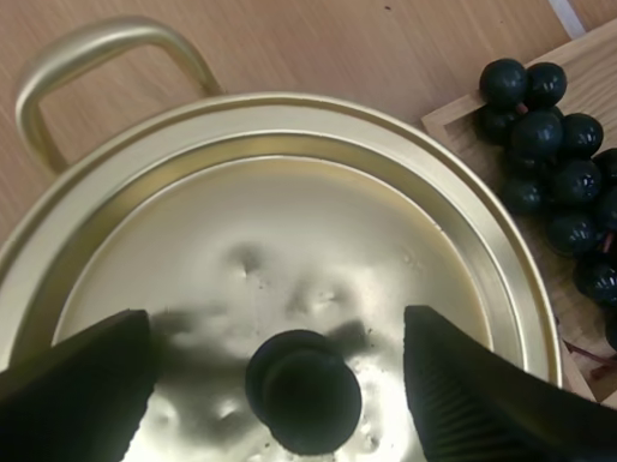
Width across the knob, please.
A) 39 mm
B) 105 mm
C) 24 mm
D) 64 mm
C
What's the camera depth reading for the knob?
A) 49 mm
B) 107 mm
B
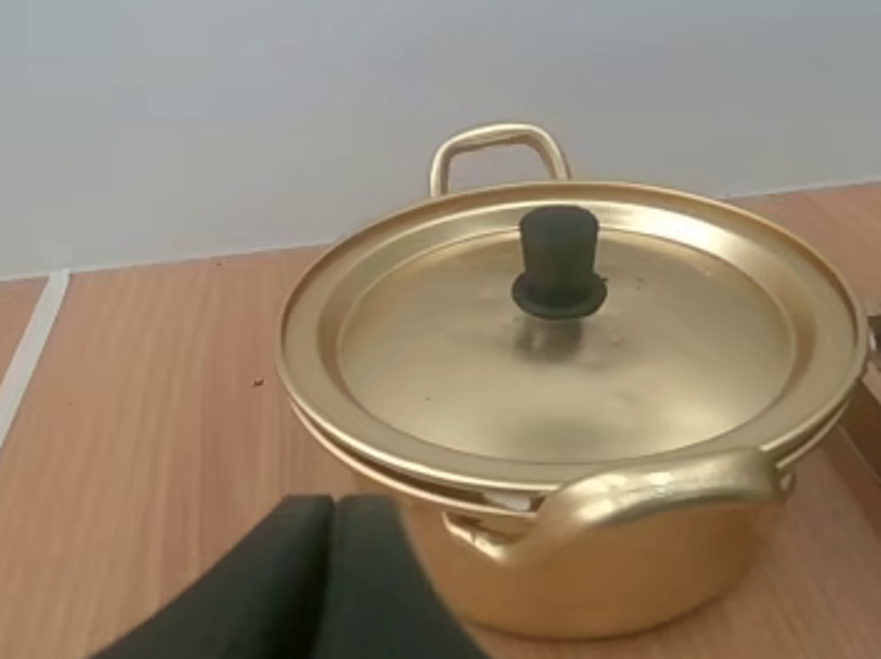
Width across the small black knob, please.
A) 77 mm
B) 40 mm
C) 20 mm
C
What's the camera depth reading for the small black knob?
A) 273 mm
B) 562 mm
A
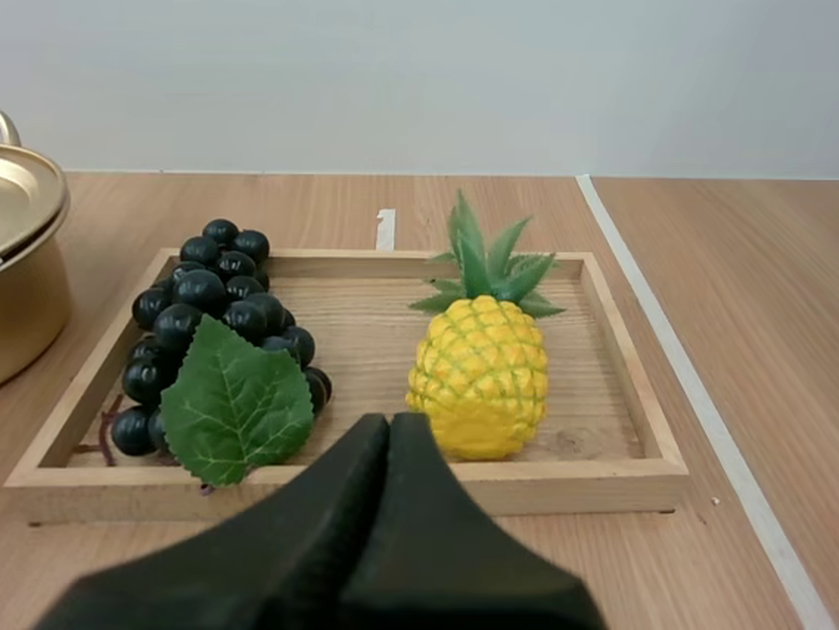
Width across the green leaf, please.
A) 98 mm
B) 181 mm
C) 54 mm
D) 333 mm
C
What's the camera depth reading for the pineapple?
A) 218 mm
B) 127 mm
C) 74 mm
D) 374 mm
A
